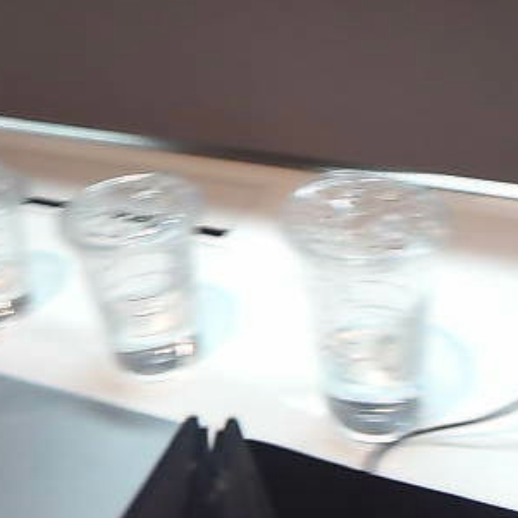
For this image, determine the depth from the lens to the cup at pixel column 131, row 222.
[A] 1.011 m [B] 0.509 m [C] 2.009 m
B
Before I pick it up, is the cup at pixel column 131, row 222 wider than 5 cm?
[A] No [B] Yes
B
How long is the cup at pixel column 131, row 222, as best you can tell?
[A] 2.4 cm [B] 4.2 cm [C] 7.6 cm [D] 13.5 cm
D
